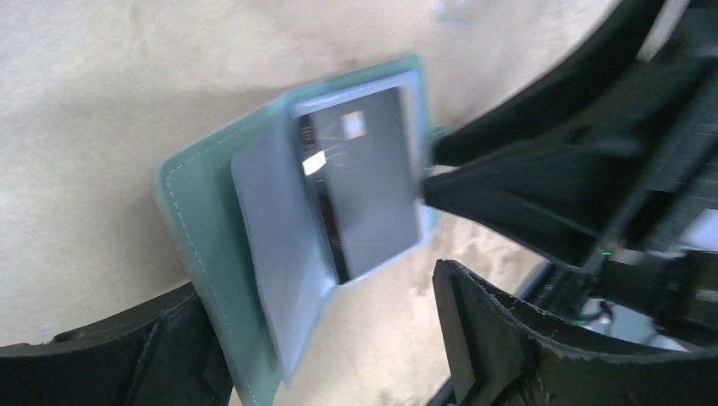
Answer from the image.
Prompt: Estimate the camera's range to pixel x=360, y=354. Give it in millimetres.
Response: 226 mm

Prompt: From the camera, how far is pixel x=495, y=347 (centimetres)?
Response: 8.3 cm

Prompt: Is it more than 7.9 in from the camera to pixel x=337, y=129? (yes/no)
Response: No

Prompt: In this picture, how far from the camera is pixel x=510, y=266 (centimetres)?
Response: 31.5 cm

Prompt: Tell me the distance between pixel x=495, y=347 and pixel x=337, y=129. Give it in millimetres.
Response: 106 mm

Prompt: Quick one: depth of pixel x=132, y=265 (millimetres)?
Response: 136 mm

